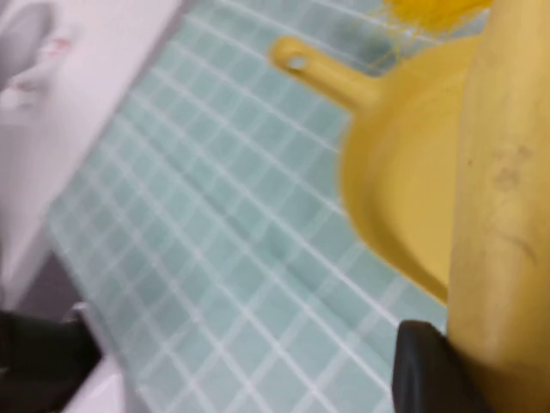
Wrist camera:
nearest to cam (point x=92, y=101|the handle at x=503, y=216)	the handle at x=503, y=216
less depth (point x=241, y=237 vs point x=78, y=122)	point x=241, y=237
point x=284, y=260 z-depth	44.5 cm
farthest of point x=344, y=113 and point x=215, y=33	point x=215, y=33
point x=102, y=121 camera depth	69.4 cm
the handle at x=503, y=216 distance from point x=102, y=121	67.1 cm
